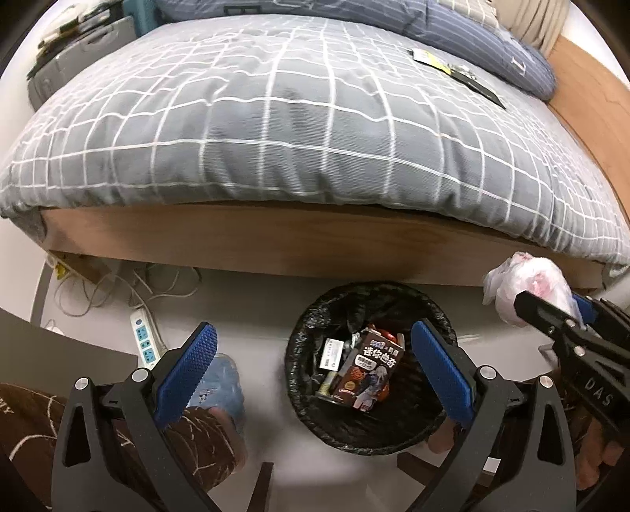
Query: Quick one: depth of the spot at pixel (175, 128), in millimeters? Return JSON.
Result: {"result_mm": 151}
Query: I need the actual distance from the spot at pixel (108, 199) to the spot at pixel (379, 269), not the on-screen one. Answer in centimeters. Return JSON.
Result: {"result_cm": 35.9}
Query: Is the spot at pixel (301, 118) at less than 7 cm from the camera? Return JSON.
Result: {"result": false}
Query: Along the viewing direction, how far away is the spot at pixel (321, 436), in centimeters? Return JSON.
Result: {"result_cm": 27.1}
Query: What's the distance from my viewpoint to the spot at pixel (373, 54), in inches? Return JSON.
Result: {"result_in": 10.2}
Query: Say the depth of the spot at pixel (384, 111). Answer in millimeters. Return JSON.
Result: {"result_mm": 161}
